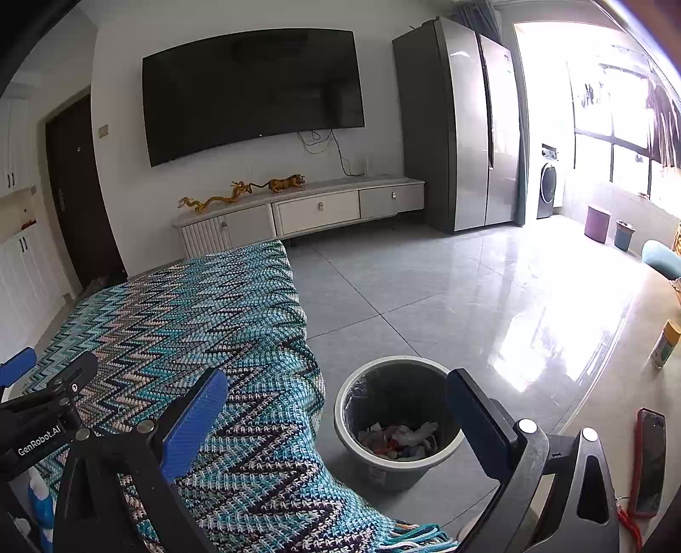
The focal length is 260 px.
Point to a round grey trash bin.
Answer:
[361, 438]

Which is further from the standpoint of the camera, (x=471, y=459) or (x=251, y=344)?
(x=471, y=459)

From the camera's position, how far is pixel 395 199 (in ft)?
6.12

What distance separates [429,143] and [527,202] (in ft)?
4.00

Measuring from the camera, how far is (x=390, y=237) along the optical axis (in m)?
1.87

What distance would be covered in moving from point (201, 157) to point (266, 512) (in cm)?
192.4

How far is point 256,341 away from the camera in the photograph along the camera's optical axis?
0.954ft

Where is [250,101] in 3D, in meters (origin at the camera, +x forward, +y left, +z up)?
(1.343, 0.587, 1.324)

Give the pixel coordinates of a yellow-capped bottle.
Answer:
(664,343)

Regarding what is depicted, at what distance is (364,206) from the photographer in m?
1.80

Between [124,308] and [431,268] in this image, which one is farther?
[431,268]

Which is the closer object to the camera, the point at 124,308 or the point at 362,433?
the point at 124,308

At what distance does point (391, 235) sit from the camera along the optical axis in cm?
188.4

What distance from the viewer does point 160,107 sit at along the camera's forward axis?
1092 mm

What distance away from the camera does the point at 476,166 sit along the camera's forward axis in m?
1.59

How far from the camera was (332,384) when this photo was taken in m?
0.81

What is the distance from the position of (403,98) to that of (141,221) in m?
2.29

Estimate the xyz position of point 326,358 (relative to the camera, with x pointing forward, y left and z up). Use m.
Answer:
(0.911, 0.037, -0.217)

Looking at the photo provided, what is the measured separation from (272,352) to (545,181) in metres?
3.26

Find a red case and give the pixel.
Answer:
[648,459]
